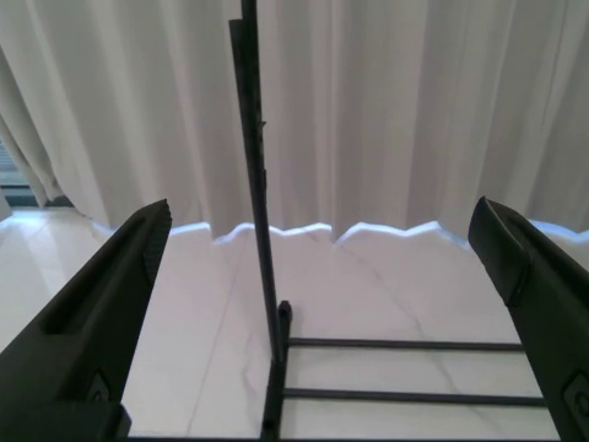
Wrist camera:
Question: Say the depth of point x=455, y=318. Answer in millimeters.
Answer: Around 1050mm.

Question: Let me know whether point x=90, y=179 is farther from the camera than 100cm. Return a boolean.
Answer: True

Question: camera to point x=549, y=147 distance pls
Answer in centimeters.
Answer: Somewhere near 116.7cm.

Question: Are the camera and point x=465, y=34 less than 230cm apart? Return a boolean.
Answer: True

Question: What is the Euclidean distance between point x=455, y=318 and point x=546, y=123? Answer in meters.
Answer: They're about 0.603m apart.

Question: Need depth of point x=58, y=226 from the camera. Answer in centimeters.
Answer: Looks like 147.0cm.

